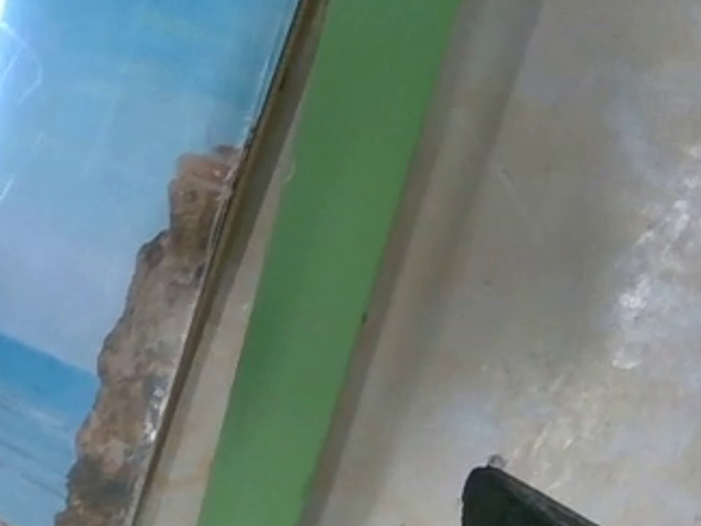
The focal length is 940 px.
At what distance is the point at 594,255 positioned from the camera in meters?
0.191

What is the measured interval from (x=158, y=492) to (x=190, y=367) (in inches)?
1.37

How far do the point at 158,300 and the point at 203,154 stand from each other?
0.035 metres

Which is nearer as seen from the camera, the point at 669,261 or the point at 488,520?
the point at 488,520

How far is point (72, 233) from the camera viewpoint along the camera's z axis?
0.203m

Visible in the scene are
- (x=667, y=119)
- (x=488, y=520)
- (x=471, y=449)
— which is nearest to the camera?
(x=488, y=520)

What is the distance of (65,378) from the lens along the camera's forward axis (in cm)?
21.3

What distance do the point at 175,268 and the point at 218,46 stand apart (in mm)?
48

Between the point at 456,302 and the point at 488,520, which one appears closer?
the point at 488,520

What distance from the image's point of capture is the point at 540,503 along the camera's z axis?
4.95 inches

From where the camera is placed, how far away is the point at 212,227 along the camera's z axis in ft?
0.651

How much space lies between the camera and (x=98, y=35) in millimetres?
190

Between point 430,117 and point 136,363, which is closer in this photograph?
point 430,117

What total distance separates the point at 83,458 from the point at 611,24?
148mm

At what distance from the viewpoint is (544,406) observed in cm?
20.0

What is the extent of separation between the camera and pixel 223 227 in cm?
19.8

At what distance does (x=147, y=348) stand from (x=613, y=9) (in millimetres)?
116

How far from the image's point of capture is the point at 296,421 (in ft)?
0.642

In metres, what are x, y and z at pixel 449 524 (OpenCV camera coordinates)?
(0.022, 0.059, 0.211)

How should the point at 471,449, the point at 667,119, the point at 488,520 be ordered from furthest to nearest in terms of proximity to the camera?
1. the point at 471,449
2. the point at 667,119
3. the point at 488,520

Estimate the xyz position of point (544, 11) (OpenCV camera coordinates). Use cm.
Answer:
(3.4, -4.5, 18.0)

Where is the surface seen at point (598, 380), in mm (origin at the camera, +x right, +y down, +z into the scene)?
(50, 24, 197)

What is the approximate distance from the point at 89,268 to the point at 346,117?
0.224 feet
